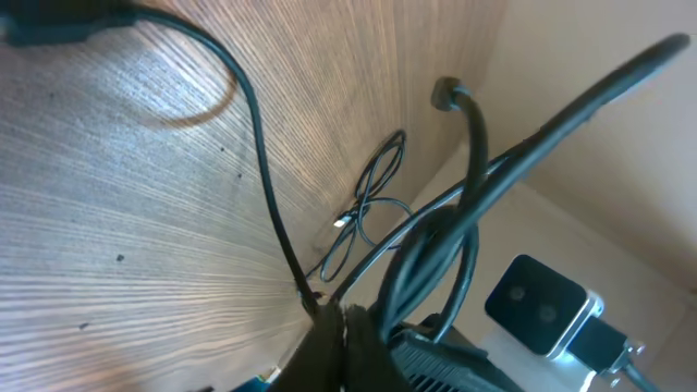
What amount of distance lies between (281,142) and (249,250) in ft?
0.44

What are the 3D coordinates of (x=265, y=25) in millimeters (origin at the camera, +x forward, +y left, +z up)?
(193, 46, 94)

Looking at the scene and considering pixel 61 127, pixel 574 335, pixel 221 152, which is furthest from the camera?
pixel 221 152

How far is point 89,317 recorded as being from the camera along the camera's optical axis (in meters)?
0.23

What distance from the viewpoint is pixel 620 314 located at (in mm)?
812

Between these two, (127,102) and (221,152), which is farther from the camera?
(221,152)

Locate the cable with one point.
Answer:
(263,163)

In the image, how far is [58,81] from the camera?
13.2 centimetres

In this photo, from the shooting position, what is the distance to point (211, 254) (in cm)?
30.2

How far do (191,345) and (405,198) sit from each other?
0.57 meters

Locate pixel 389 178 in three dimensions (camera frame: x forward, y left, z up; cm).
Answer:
(58.0, -6.5, 3.1)

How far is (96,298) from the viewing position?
22.4cm

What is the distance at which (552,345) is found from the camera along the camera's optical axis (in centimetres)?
16.9

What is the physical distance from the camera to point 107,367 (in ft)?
0.93

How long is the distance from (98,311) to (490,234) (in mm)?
854

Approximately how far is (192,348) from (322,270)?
0.27 metres

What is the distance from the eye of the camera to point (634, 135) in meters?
0.55

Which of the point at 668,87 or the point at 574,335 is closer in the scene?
the point at 574,335
